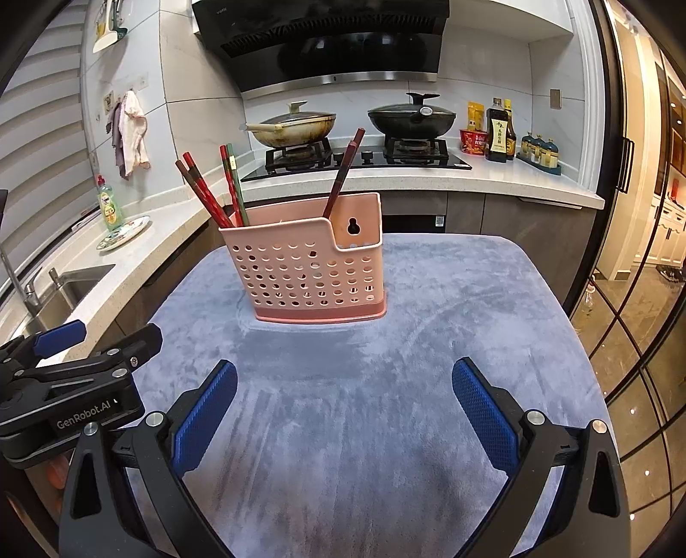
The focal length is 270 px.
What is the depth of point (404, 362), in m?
0.280
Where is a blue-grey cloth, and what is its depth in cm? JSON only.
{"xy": [344, 446], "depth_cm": 21.3}
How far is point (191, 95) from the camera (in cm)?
63.8
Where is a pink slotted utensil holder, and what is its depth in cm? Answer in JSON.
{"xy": [305, 268], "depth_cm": 29.7}
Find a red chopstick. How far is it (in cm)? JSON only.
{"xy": [222, 148], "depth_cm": 29.0}
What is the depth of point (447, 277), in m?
0.387
